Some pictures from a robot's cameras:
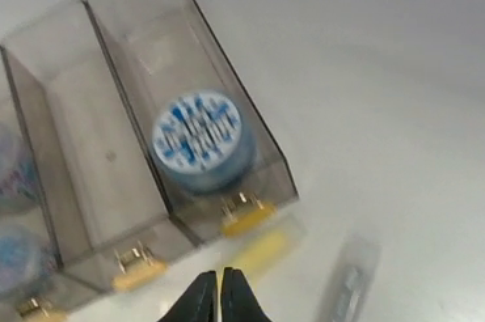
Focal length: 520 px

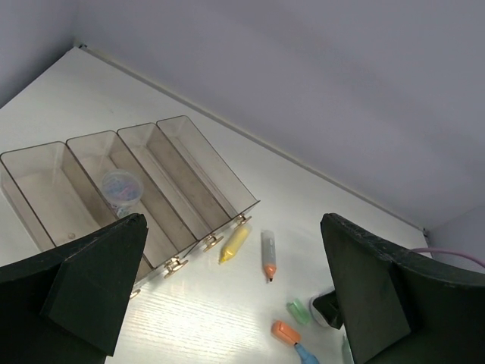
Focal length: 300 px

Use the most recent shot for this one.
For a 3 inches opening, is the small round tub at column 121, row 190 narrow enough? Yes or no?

yes

